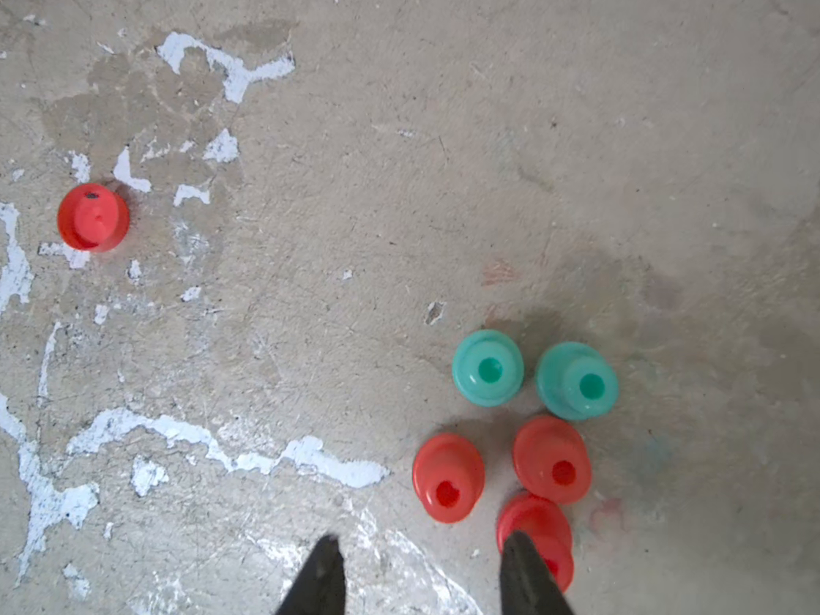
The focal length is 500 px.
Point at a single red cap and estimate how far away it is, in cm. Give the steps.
Position in the image: (93, 217)
Edge pixels: (57, 213), (131, 221)
Size in pixels = √((131 - 57)² + (221 - 213)²) = 74 px
True size ≈ 3.0 cm
Distance from the camera = focal length × true size / size in pixels = 500 × 3.0 / 74 = 20.3 cm
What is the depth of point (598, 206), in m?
0.196
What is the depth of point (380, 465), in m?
0.190
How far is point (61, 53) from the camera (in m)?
0.222
